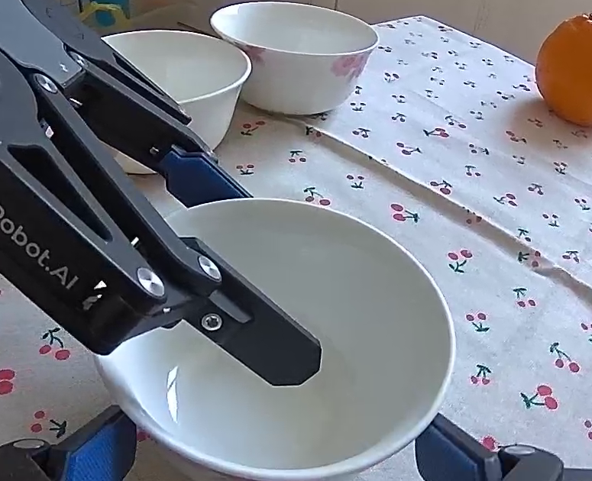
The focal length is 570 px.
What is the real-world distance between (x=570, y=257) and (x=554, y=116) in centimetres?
19.6

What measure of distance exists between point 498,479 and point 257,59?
0.917 feet

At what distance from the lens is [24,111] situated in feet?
0.361

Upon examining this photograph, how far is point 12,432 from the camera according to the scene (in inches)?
6.94

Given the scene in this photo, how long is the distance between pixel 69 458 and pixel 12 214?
0.047 meters

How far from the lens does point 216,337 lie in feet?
0.448

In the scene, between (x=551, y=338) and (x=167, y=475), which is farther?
(x=551, y=338)

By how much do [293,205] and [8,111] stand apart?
100 mm

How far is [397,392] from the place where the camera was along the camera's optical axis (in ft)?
0.503

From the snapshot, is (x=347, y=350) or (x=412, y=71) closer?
(x=347, y=350)

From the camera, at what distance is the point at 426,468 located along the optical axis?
4.87 inches

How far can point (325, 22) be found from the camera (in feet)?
1.291

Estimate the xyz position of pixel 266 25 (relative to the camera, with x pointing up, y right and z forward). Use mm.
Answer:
(156, -20, 392)

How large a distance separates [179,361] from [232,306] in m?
0.041

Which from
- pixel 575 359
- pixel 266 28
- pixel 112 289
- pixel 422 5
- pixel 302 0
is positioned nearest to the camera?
pixel 112 289

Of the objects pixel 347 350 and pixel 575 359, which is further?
pixel 575 359

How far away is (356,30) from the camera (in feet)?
1.241

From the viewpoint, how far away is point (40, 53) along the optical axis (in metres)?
0.141

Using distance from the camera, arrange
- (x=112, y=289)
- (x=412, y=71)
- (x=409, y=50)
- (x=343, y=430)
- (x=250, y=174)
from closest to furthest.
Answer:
(x=112, y=289) → (x=343, y=430) → (x=250, y=174) → (x=412, y=71) → (x=409, y=50)

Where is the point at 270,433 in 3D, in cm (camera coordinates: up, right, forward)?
(-5.7, -0.8, 16.1)

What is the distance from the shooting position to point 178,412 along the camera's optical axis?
0.512ft

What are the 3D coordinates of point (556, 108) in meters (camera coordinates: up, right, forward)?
(0.112, 0.214, 0.426)

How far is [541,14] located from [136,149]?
1049 millimetres
